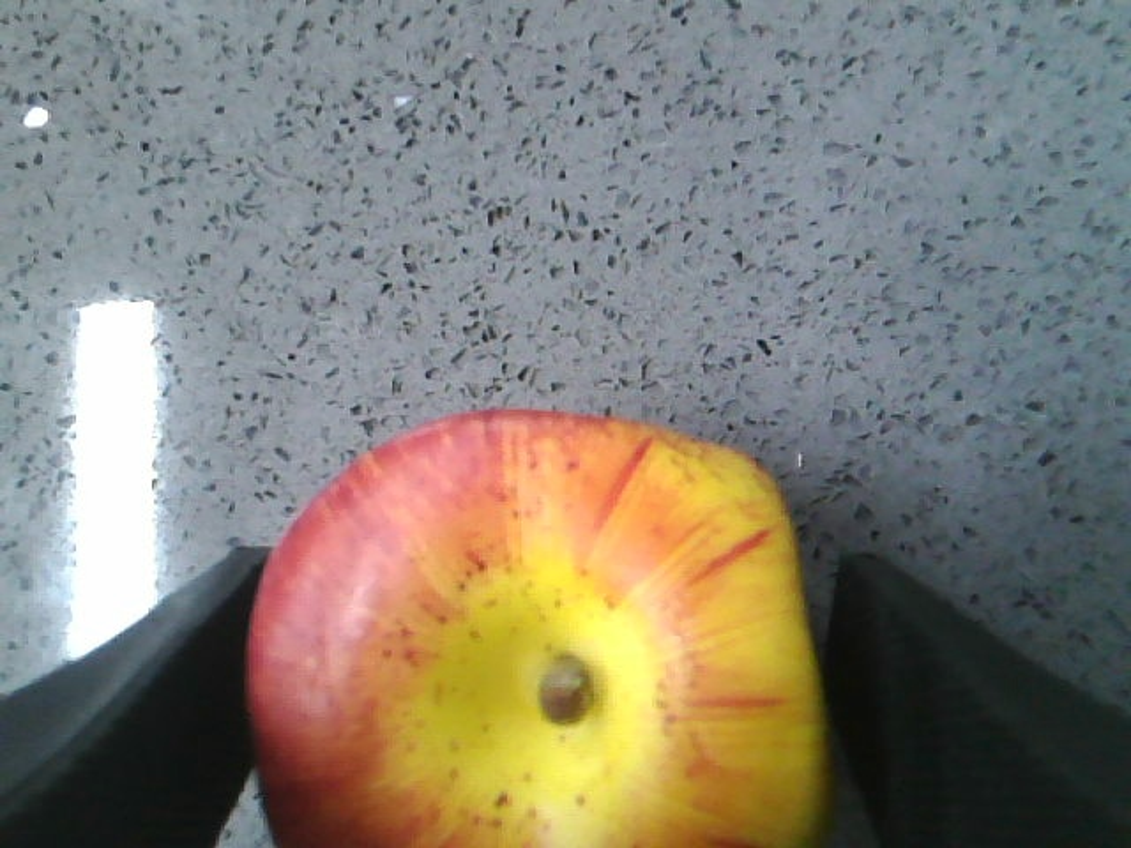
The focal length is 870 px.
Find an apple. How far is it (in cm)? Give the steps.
Pixel: (532, 626)
Opposite edges: (251, 628), (808, 628)
Apparent size = 808 − 251 = 557 px
Physical size ≈ 5.9 cm
Distance = focal length × physical size ÷ apparent size = 870 × 5.9 ÷ 557 = 9.2 cm
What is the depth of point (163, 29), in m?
0.17
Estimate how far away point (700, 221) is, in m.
0.16
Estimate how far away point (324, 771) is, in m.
0.09
